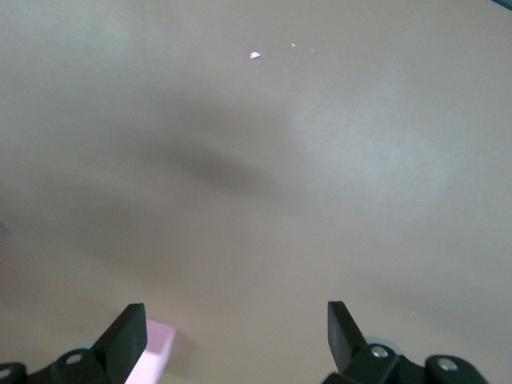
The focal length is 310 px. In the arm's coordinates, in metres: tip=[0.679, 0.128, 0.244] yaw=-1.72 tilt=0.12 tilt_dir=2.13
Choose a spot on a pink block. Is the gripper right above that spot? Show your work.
Pink block: pixel (148, 370)
Going straight down, the gripper lands at: (264, 202)
Offset right in the picture ≈ -0.148 m
Offset up in the picture ≈ -0.209 m
Picture right, in the arm's axes = (cos(yaw), sin(yaw)) = (cos(-1.72), sin(-1.72)) = (-0.149, -0.989)
Picture up, in the arm's axes = (-sin(yaw), cos(yaw)) = (0.989, -0.149)
Move = offset right × picture right + offset up × picture up = -0.148 × (-0.149, -0.989) + (-0.209) × (0.989, -0.149) = (-0.185, 0.178) m
New position = tip + move = (0.679, 0.128) + (-0.185, 0.178) = (0.494, 0.306) m
Distance to move = √((-0.185)² + 0.178²) = 0.257 m
Lined up (within 0.02 m)? 0.257 ≥ 0.02, so no
